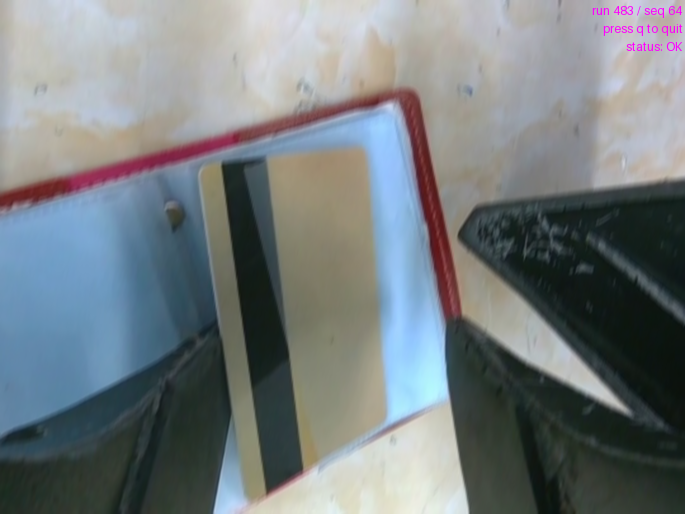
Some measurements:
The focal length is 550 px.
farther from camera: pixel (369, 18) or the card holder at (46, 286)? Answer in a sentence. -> Pixel (369, 18) is further away.
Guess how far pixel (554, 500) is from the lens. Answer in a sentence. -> Pixel (554, 500) sits about 0.07 metres away.
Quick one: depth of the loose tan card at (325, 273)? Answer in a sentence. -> That's 0.15 metres.
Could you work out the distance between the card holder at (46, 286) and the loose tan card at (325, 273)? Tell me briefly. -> Roughly 0.07 metres.
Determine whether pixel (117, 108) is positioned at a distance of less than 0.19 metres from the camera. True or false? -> True
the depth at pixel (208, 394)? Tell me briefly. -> About 0.12 metres.
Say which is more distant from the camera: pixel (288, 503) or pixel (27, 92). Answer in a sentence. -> Pixel (288, 503) is the farther one.
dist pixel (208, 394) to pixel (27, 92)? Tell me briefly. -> Roughly 0.08 metres.
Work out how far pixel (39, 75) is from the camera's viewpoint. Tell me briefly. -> Maybe 0.13 metres.
